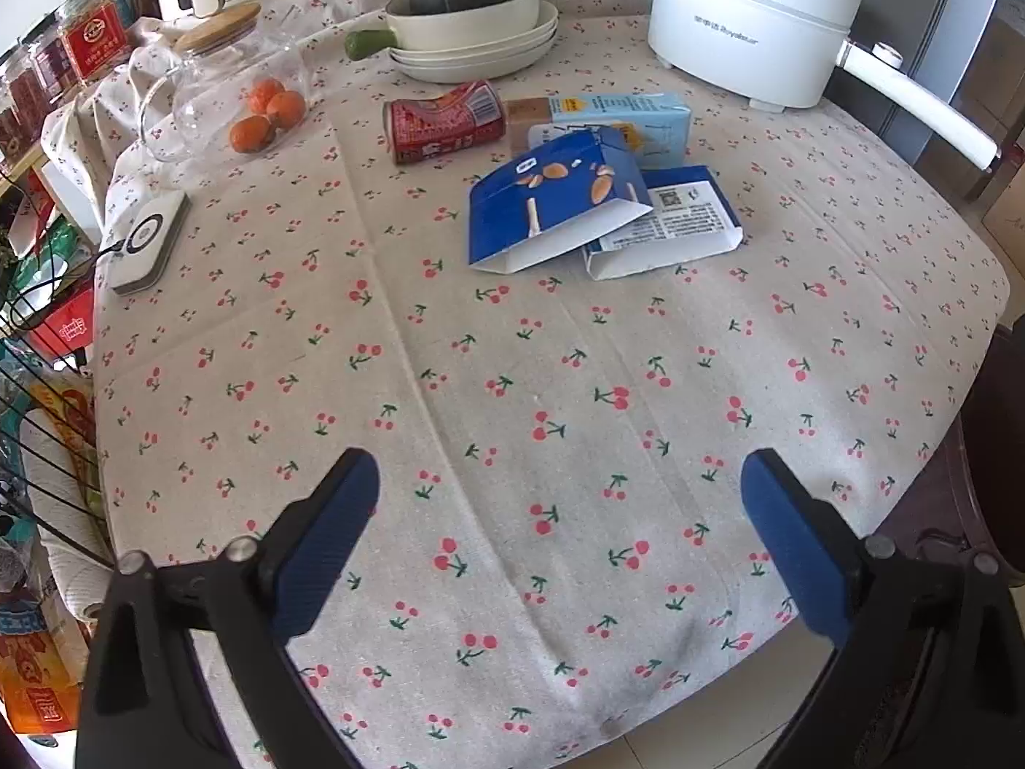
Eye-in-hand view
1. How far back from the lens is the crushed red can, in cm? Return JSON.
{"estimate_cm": 27.9}
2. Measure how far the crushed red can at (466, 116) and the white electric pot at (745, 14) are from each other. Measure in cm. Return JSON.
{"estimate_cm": 27.5}
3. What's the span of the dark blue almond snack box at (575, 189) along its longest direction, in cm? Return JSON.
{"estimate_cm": 10.4}
